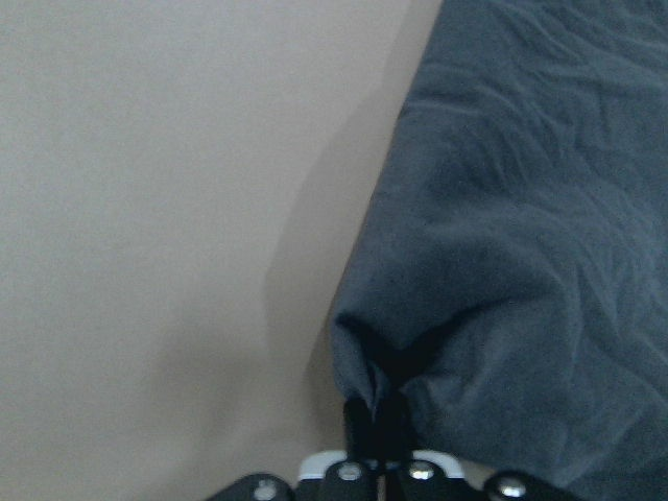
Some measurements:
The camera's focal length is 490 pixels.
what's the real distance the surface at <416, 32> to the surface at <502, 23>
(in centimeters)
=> 3.6
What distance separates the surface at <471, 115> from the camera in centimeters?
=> 18.2
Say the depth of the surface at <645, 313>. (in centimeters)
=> 20.7
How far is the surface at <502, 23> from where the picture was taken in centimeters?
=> 20.0
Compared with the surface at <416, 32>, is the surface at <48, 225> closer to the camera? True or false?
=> True
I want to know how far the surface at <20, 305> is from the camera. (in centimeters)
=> 12.6
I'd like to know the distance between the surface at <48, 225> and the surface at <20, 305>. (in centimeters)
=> 2.2
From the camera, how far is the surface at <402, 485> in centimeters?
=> 10.2
